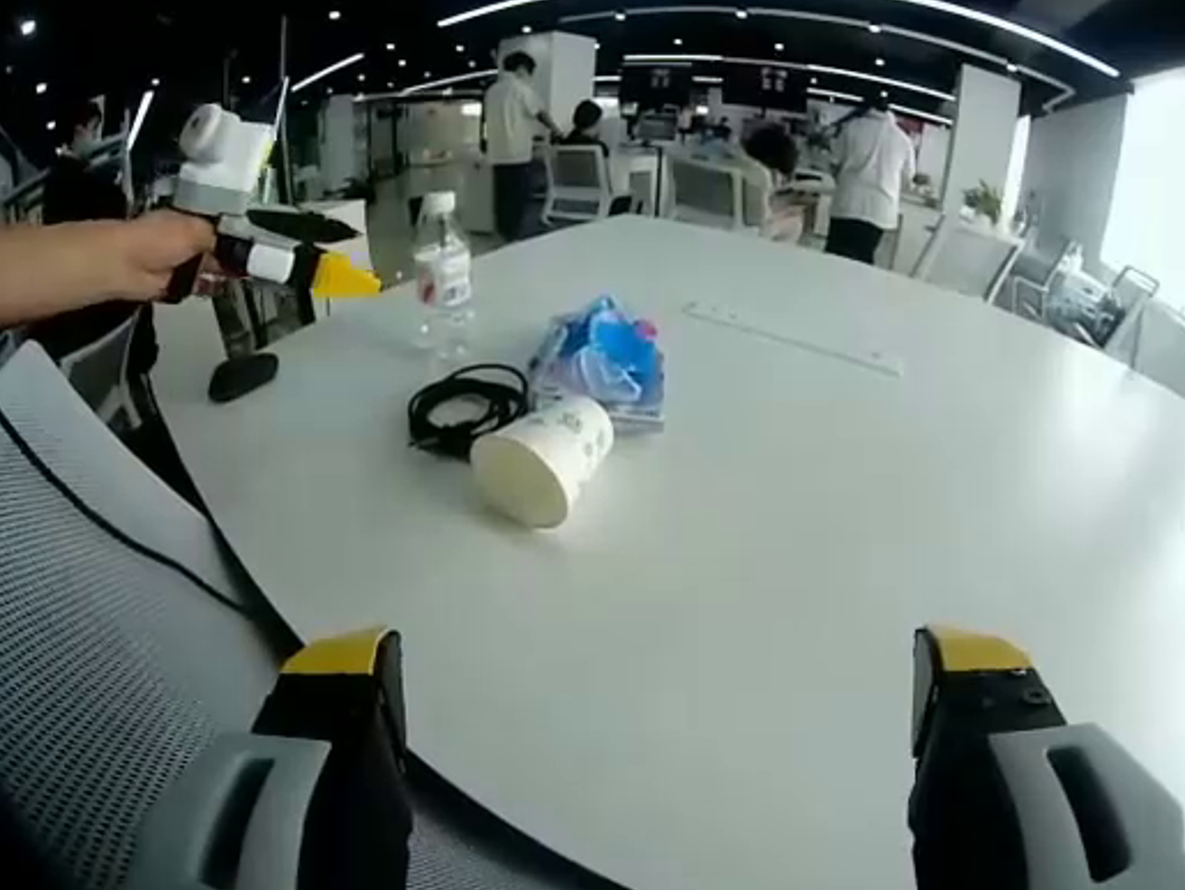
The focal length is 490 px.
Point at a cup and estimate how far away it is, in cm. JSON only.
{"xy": [536, 464], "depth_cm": 28.3}
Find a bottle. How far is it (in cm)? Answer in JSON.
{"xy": [443, 252], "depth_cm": 44.2}
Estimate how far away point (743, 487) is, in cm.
35.8
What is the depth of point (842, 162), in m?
2.279
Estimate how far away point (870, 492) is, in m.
0.360
